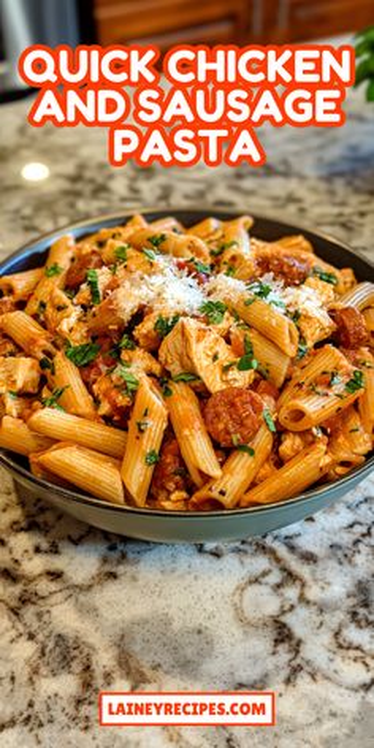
Operator: In this picture, how far from the camera is the penne pasta at pixel [143, 441] in cm? Digits only.
Robot: 48.7
Operator: From this vantage point, how far off is point [157, 572] in cm? Digits only.
Robot: 49.7
Operator: Give me the depth of point [306, 317]. (Unit: cm) Digits only.
Robot: 51.9
Operator: Please compute the straight-line distance between the penne pasta at pixel [143, 441] and point [306, 317]. (Unit: cm) Digits only.
Robot: 8.7
Operator: camera to point [309, 564] distance pls
(Unit: cm) Digits only.
Robot: 50.1
Operator: From the camera's point of view, is point [15, 525] more than 90 centimetres away? Return a boolean.
Robot: False
